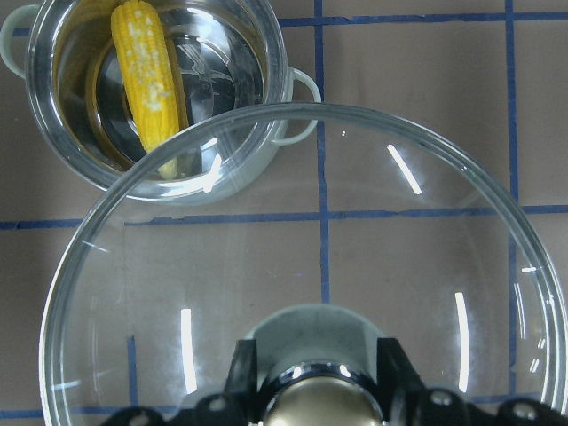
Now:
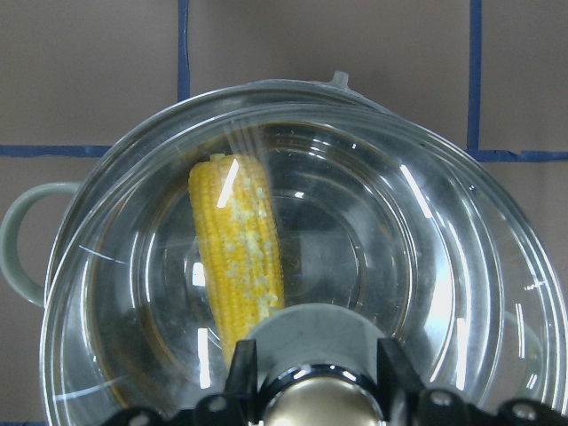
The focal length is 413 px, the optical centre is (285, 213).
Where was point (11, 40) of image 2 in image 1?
out of view
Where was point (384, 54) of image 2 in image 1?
out of view
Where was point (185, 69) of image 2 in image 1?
out of view
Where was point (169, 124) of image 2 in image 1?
out of view
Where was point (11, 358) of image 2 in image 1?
[8, 174]
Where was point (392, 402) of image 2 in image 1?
on the gripper
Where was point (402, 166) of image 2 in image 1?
out of view
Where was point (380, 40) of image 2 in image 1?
out of view
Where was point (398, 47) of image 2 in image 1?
out of view
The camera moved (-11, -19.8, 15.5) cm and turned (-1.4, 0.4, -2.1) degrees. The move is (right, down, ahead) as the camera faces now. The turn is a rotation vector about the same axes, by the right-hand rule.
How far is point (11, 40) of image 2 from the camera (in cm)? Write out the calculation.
In image 1: out of view, so can't triangulate
Estimated depth: about 33.6 cm
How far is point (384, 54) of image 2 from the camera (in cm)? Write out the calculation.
In image 1: out of view, so can't triangulate
Estimated depth: about 33.9 cm
